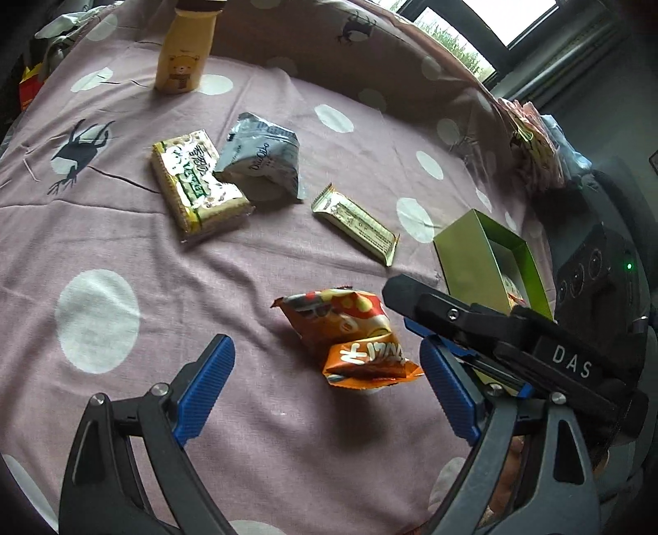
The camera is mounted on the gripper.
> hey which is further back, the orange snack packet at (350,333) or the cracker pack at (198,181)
cracker pack
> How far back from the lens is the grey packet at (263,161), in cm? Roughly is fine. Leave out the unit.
19
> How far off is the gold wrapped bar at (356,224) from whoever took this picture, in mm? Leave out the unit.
238
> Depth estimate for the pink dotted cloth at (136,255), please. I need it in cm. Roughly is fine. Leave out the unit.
14
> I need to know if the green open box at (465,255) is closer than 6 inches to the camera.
No
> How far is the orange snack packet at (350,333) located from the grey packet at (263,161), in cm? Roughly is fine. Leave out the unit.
15
